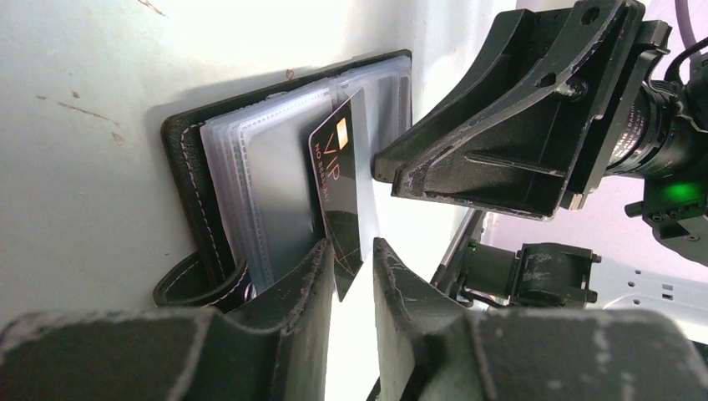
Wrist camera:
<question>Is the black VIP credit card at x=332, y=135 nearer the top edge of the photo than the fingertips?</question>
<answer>Yes</answer>
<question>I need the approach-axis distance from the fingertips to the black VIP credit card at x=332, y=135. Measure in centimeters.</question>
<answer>Roughly 2.9 centimetres</answer>
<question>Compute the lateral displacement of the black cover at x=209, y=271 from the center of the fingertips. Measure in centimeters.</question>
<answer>4.4 centimetres left</answer>
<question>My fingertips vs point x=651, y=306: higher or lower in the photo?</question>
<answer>Higher</answer>
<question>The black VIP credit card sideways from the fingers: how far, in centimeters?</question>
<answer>0.7 centimetres left</answer>
